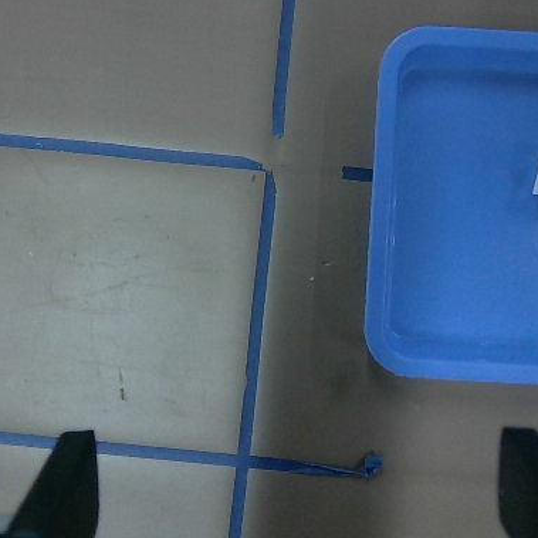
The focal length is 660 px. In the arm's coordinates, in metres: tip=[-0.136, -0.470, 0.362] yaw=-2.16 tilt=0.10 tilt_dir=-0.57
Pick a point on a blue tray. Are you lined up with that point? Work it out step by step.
Blue tray: at (500, 283)
Where the gripper would land: (267, 267)
Error right in the image ≈ 0.186 m
Error up in the image ≈ -0.014 m
Image right, in the arm's axes = (cos(yaw), sin(yaw)) = (cos(-2.16), sin(-2.16)) = (-0.556, -0.831)
Image up, in the arm's axes = (-sin(yaw), cos(yaw)) = (0.831, -0.556)
Move = error right × image right + error up × image up = 0.186 × (-0.556, -0.831) + (-0.014) × (0.831, -0.556) = (-0.115, -0.147) m
Goal = tip + move = (-0.136, -0.470) + (-0.115, -0.147) = (-0.251, -0.617) m
Length of the move = √((-0.115)² + (-0.147)²) = 0.187 m
Lined up (within 0.02 m)? 0.187 ≥ 0.02, so no
